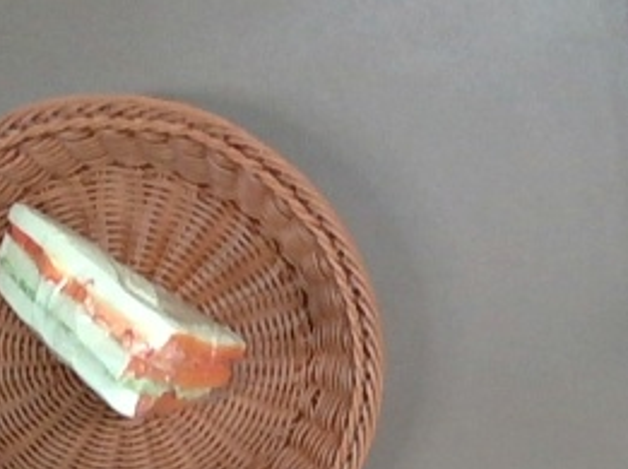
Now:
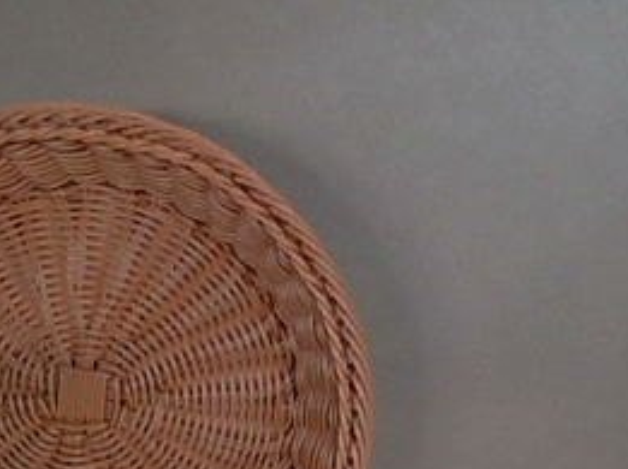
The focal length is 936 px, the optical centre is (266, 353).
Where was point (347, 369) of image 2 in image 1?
[353, 294]
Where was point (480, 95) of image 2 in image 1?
[436, 32]
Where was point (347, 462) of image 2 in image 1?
[365, 378]
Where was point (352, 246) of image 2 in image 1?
[342, 186]
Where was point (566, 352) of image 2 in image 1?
[549, 253]
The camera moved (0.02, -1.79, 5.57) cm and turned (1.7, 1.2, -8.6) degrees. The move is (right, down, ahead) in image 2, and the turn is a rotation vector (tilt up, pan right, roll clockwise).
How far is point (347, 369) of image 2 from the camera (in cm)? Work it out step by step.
Match in image 1: (353, 294)
Lens distortion: small
With the camera's turn undone = (353, 294) rotated by (-1.7, -1.2, 8.6) degrees = (339, 334)
Shift in y = 334 - 369 = -35 px
Pixels from centre = 334 - 353 = -19 px
Depth = (focal length · move down - pixels from centre · move ahead) / shift = (936 · (-1.79) - (-19) · 5.57) / (-35) = (-1675.44 - (-105.83)) / (-35) = -1569.61 / (-35) = 44.8 cm
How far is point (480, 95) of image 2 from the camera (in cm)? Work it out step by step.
Match in image 1: (436, 32)
Lens distortion: small
With the camera's turn undone = (436, 32) rotated by (-1.7, -1.2, 8.6) degrees = (458, 91)
Shift in x = 458 - 480 = -22 px
Pixels from centre = 458 - 266 = 192 px
Depth = (focal length · move right - pixels from centre · move ahead) / shift = (936 · 0.02 - 192 · 5.57) / (-22) = (18.72 - 1069.44) / (-22) = -1050.72 / (-22) = 47.8 cm
